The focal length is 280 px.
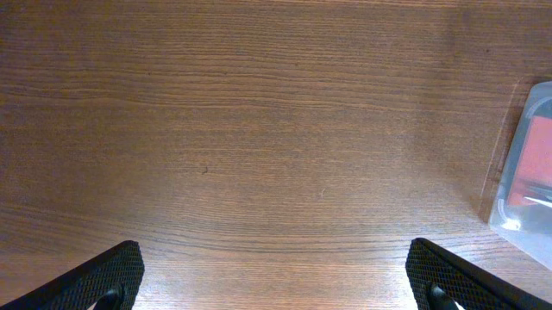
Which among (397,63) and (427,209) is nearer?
(397,63)

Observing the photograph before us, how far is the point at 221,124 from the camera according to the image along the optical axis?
297 mm

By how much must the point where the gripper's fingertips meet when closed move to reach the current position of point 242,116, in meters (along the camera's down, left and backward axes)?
(-0.075, 0.035, -0.200)

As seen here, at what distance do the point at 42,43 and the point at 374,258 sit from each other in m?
0.425

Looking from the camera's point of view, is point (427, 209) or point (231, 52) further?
point (427, 209)

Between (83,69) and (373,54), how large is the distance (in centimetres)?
30.1

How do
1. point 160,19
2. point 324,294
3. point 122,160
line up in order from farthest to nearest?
point 324,294 > point 122,160 > point 160,19

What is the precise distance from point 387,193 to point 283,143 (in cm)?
12.9

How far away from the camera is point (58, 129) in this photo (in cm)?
29.7

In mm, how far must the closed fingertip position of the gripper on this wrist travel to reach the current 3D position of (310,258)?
245

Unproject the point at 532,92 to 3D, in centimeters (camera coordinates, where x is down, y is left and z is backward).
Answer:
(-6.7, -26.9, -29.2)

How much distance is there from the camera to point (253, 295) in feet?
1.078

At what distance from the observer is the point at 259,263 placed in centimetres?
32.2

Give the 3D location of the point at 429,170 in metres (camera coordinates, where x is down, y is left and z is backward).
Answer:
(0.016, -0.167, -0.306)

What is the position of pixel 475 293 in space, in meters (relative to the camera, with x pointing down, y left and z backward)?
(0.032, -0.046, -0.064)

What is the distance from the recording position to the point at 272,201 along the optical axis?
0.310 meters

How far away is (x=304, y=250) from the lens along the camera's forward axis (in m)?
0.320

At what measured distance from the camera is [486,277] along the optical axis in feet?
0.216

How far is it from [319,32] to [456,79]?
0.152 meters

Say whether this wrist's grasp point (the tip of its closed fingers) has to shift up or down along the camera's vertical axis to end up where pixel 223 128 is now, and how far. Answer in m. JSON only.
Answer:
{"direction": "up", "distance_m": 0.062}

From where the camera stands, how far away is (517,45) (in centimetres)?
28.6

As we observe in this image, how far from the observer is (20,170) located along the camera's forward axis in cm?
30.4

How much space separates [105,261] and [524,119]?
0.389m

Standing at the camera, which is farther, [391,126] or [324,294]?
[324,294]

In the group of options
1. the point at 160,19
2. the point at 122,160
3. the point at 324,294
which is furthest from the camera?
the point at 324,294

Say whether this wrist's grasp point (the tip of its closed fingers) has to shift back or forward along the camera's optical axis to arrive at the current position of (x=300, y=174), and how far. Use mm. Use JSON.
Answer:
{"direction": "forward", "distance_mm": 211}

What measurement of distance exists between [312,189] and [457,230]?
174 mm
